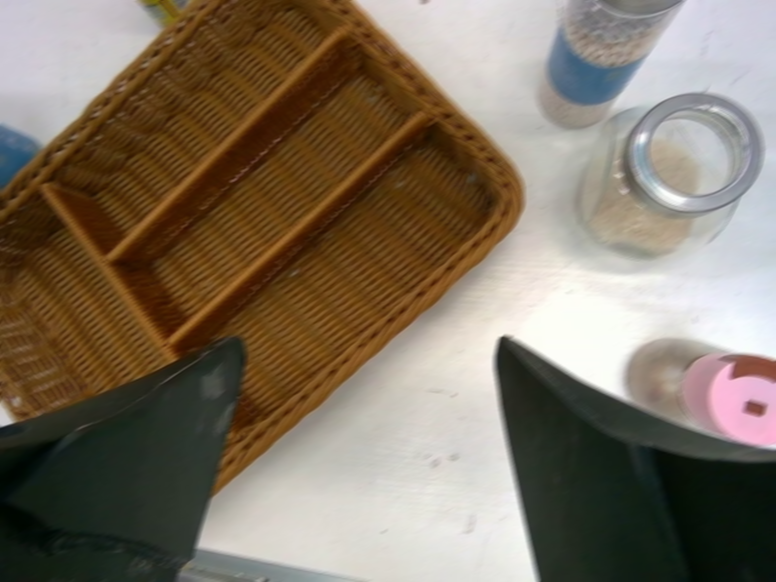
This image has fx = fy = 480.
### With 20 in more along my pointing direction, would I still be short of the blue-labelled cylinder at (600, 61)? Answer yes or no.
no

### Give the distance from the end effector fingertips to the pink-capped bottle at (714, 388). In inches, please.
about 8.1 in

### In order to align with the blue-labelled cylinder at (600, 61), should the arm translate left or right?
right

